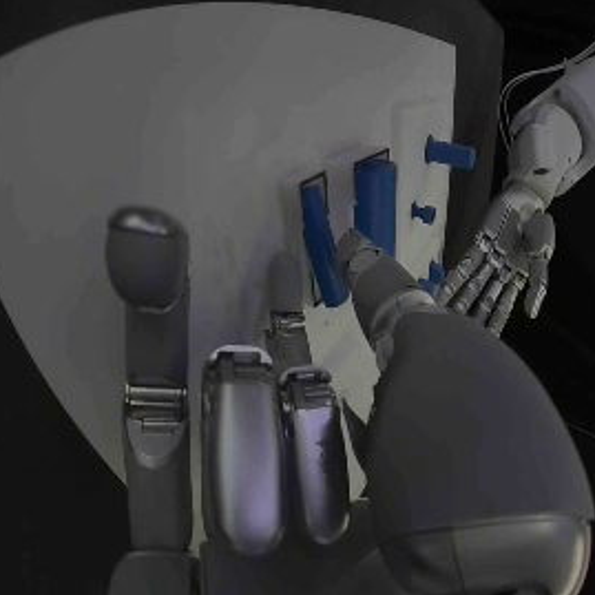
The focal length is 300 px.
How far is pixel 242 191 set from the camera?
0.414 ft

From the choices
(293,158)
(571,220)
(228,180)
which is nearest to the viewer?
(228,180)

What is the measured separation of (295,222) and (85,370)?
4.30 inches

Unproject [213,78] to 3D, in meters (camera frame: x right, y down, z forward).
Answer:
(-0.034, -0.067, 0.103)

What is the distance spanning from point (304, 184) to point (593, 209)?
958 mm

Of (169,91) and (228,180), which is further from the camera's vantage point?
(228,180)

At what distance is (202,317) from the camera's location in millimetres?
125

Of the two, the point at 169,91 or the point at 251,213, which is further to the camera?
the point at 251,213

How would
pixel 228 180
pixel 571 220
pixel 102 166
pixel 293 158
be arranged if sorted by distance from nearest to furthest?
pixel 102 166 < pixel 228 180 < pixel 293 158 < pixel 571 220

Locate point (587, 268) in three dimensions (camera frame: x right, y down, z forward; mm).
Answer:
(806, -88, 578)

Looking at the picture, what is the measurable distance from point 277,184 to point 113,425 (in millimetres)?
109

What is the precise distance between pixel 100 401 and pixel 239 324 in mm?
68

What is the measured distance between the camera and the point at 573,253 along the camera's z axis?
59.8 centimetres

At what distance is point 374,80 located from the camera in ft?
0.571

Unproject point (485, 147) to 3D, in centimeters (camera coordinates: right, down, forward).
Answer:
(34.4, -23.9, 46.4)

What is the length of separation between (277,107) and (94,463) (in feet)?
0.468

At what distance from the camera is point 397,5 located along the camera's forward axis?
174mm

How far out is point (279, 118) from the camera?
131mm

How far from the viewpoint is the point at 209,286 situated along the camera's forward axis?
0.124 meters

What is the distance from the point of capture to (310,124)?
14.5cm

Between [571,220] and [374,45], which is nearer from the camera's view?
[374,45]

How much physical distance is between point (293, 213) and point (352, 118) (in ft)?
0.213

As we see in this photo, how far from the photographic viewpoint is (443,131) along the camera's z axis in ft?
0.875
